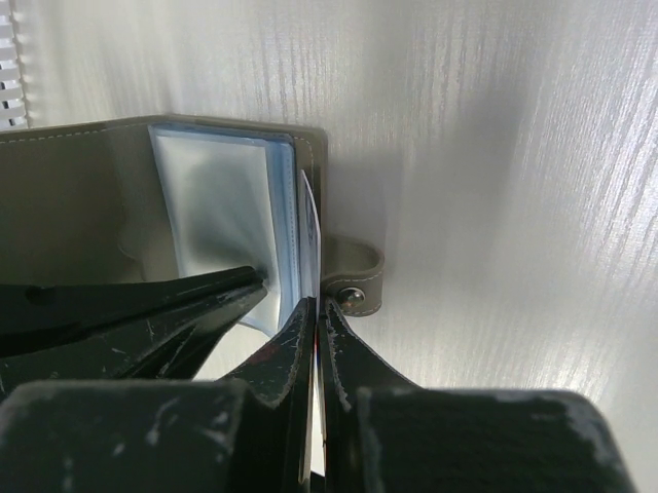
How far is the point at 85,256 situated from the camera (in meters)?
0.163

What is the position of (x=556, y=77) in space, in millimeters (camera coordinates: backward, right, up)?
(-107, 61, 46)

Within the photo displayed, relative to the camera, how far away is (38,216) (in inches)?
5.86

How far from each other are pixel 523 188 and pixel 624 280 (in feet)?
0.137

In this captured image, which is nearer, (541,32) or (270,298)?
(541,32)

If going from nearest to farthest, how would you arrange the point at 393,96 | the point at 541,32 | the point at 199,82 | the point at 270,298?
the point at 541,32 → the point at 393,96 → the point at 199,82 → the point at 270,298

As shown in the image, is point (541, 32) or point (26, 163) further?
point (26, 163)

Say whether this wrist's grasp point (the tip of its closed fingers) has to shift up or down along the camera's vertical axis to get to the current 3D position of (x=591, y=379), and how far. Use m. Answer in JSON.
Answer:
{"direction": "down", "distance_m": 0.026}

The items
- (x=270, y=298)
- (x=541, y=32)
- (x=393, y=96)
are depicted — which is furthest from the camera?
(x=270, y=298)

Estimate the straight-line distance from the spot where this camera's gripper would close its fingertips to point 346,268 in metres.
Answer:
0.022

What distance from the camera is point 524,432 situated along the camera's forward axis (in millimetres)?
32

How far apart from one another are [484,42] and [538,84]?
0.74 inches

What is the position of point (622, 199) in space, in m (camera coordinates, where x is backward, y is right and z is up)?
(-0.113, 0.083, 0.014)

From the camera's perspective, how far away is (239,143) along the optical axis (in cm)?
15.4

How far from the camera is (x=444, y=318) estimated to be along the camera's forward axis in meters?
0.157

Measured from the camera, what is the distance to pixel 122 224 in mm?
176

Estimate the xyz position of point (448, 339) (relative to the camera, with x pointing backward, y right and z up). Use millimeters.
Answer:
(-160, 48, -36)

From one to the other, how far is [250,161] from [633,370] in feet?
0.501

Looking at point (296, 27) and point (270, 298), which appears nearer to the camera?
point (296, 27)

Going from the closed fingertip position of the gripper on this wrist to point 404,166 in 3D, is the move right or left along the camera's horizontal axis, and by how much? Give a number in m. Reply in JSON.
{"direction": "right", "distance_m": 0.029}

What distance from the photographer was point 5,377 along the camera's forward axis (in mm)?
102

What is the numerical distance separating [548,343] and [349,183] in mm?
92

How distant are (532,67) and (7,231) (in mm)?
178

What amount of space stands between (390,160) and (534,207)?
48mm

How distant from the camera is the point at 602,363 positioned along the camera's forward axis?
0.136 m

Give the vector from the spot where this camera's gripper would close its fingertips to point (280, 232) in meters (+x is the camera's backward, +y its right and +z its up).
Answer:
(-0.015, -0.016, 0.027)

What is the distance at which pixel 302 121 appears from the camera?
0.147 metres
